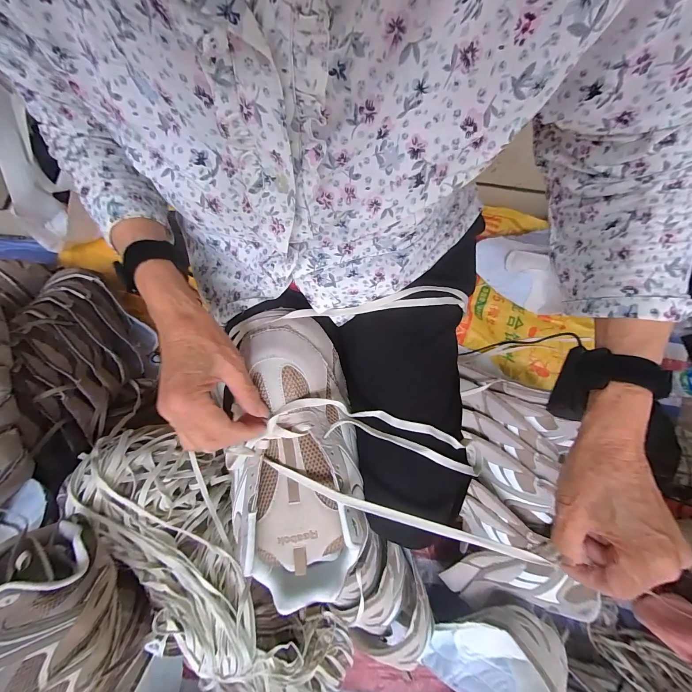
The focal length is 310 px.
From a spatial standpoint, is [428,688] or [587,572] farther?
[428,688]

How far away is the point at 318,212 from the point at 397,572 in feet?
1.98

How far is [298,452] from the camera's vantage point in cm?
30.7

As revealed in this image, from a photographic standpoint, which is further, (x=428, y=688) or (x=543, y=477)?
(x=428, y=688)

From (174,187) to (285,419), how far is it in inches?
8.63

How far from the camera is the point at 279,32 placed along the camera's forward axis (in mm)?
145

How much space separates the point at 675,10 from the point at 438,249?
21.4 cm

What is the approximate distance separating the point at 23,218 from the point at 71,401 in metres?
0.49

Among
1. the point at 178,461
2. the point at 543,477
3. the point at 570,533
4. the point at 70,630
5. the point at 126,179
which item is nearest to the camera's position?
the point at 570,533

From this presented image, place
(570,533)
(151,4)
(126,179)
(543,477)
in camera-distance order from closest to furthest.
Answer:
1. (151,4)
2. (570,533)
3. (126,179)
4. (543,477)

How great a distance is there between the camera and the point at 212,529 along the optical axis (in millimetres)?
493

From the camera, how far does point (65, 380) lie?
545mm

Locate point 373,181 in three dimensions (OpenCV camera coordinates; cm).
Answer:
(1.9, -11.6, 21.7)

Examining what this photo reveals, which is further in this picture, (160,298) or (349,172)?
(160,298)

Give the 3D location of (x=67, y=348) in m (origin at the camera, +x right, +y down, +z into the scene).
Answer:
(-0.517, 0.005, 0.573)

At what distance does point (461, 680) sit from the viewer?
59.9 cm

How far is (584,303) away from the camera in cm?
27.8

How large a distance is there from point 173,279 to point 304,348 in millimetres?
136

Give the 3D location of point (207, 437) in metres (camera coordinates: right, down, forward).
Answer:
(-0.123, 0.081, 0.274)

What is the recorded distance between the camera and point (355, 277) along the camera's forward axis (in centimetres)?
31.0

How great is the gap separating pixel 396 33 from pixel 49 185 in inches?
36.46

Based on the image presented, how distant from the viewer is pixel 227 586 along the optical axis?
1.565ft

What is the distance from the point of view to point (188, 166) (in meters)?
0.23
